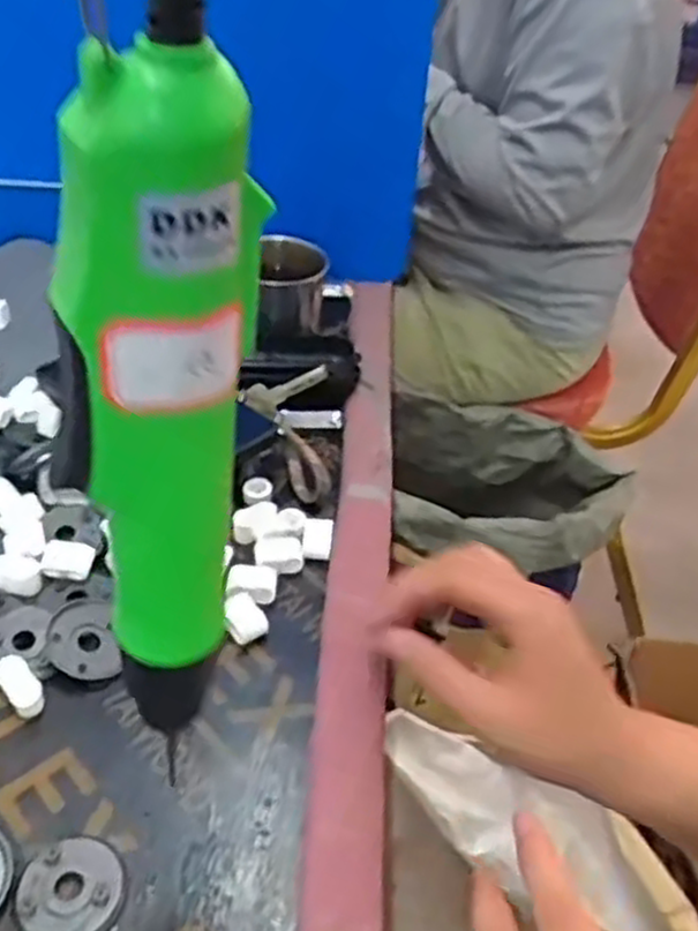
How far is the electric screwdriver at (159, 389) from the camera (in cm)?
20.5
